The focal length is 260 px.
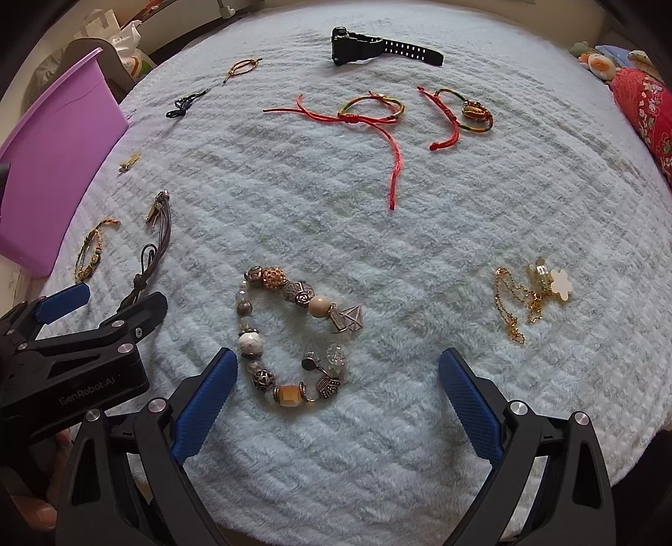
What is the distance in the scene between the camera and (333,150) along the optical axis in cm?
15.6

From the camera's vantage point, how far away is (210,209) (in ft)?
0.50

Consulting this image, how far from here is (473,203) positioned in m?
0.13

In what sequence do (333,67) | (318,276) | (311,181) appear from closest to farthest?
(318,276)
(311,181)
(333,67)

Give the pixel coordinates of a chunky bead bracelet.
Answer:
(294, 336)

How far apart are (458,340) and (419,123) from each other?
0.16 meters

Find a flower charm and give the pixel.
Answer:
(560, 285)

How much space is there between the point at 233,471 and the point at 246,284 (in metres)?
0.10

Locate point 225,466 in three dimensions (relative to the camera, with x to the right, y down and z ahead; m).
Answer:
(-0.057, 0.091, 0.099)

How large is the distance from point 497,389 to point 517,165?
0.520 ft

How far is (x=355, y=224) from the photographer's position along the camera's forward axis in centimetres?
13.4

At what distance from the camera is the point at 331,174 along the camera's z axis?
0.484 feet

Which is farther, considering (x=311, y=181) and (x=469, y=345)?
(x=311, y=181)

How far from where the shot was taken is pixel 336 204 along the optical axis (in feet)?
0.46

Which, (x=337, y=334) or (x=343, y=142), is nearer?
(x=337, y=334)

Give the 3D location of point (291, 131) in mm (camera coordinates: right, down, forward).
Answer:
(-35, -118, 169)

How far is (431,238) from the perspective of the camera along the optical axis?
0.13 m

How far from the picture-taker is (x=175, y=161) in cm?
18.4

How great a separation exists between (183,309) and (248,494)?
0.11 meters
